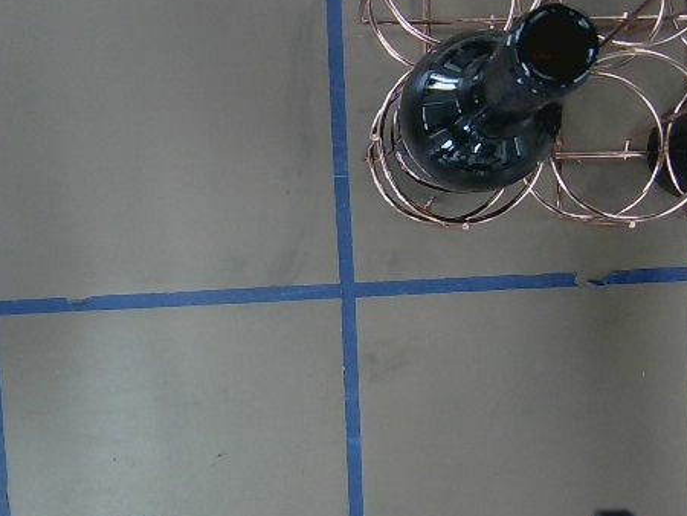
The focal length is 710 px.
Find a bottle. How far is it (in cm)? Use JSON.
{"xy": [480, 109], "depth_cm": 27.6}
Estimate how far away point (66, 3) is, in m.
0.463
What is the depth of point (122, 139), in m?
0.469
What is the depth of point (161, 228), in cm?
47.4
